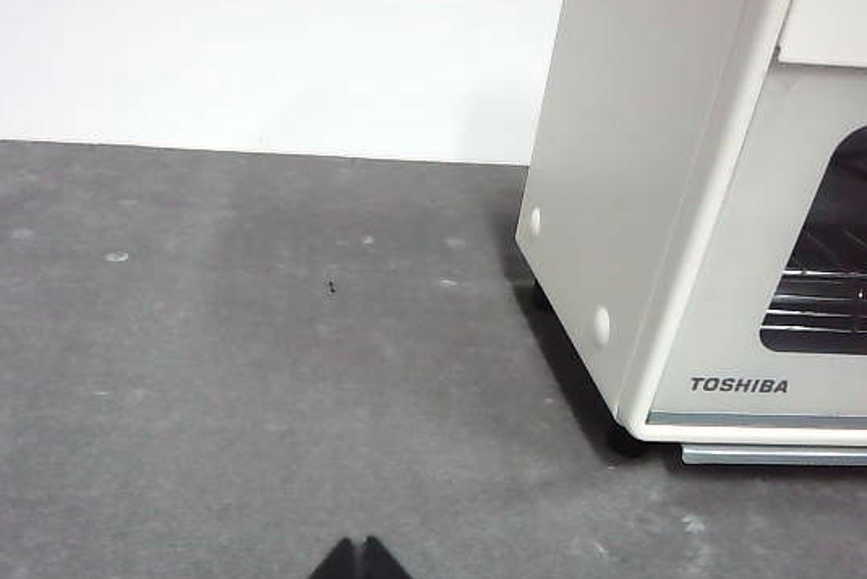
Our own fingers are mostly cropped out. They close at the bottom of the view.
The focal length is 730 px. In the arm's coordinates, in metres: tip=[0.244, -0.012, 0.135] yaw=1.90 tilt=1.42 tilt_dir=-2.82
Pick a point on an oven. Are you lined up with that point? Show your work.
Oven: at (640, 201)
Spot straight below the gripper: below the picture
Gap right in the picture ≈ 0.112 m
Gap up in the picture ≈ 0.200 m
Picture right, in the arm's axes = (cos(yaw), sin(yaw)) = (cos(1.90), sin(1.90)) = (-0.323, 0.946)
Picture up, in the arm's axes = (-sin(yaw), cos(yaw)) = (-0.946, -0.323)
Move = gap right × picture right + gap up × picture up = 0.112 × (-0.323, 0.946) + 0.200 × (-0.946, -0.323) = (-0.225, 0.041) m
Target = tip + move = (0.244, -0.012) + (-0.225, 0.041) = (0.019, 0.029) m
Length of the move = √((-0.225)² + 0.041²) = 0.229 m
Lined up (within 0.02 m)? 0.229 ≥ 0.02, so no
